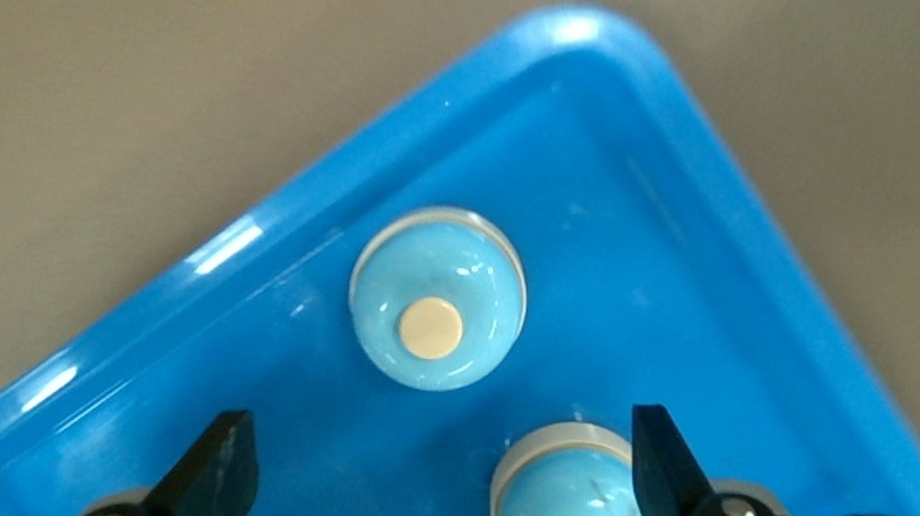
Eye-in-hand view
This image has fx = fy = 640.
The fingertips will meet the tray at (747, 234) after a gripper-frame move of 9.9 cm to the right, 3.8 cm up and 5.3 cm forward.
